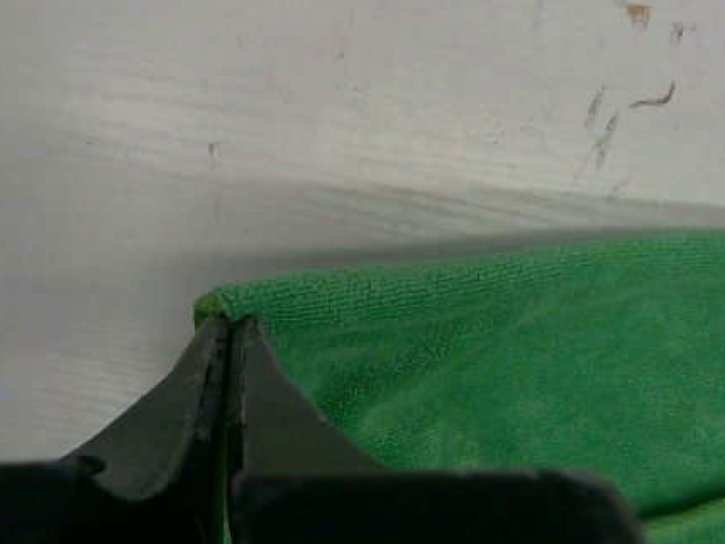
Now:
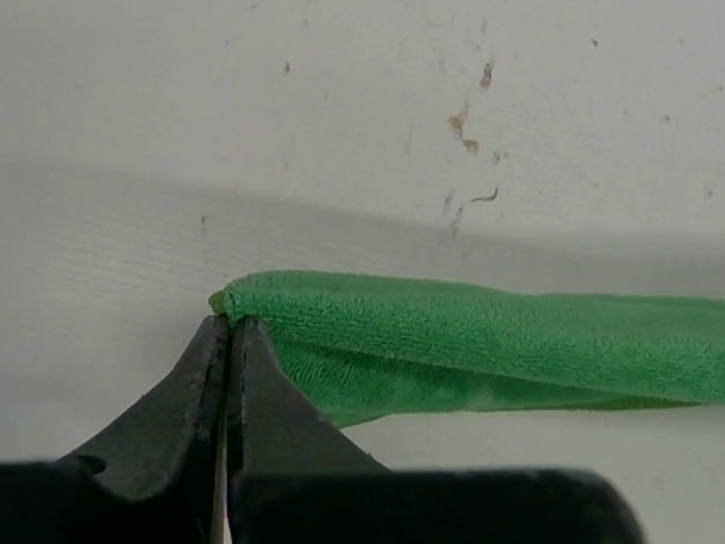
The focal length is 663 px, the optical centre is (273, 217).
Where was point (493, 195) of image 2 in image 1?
[666, 96]
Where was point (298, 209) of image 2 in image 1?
[360, 125]
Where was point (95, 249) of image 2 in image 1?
[50, 198]
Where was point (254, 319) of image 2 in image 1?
on the gripper
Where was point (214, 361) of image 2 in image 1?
on the gripper
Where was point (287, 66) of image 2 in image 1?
out of view
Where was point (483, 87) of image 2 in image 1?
out of view
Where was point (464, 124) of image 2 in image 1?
out of view
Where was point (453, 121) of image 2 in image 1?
out of view
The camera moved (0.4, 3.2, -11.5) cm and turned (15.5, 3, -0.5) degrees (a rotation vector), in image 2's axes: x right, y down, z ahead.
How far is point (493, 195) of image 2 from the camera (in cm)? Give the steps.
In image 1: (666, 96)
Lens distortion: small
Without the rotation = (666, 96) rotated by (-15.5, -3, 0.5) degrees = (616, 281)
Parallax in x = 616 - 493 = 123 px
Pixels from centre = 616 - 273 = 343 px
Depth = (focal length × move right - pixels from centre × move ahead) / parallax = (663 × 0.4 - 343 × (-11.5)) / 123 = (265.2 - (-3944.5)) / 123 = 4209.7 / 123 = 34.2 cm
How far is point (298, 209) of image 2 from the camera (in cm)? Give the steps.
In image 1: (360, 125)
Lens distortion: small
Without the rotation = (360, 125) rotated by (-15.5, -3, 0.5) degrees = (325, 306)
Parallax in y = 306 - 209 = 97 px
Pixels from centre = 306 - 217 = 89 px
Depth = (focal length × move down - pixels from centre × move ahead) / parallax = (663 × 3.2 - 89 × (-11.5)) / 97 = (2121.6 - (-1023.5)) / 97 = 3145.1 / 97 = 32.4 cm
